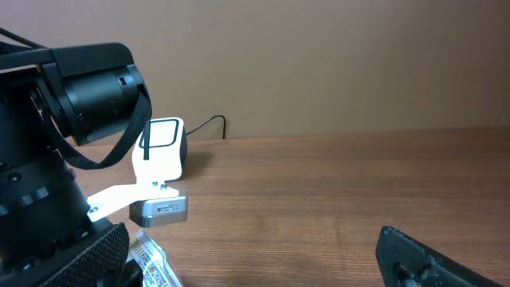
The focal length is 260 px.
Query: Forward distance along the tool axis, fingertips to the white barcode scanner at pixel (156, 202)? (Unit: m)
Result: About 0.098 m.
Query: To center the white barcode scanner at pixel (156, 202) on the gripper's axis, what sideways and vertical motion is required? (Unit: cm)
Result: Move 7.9 cm left and 6.0 cm down.
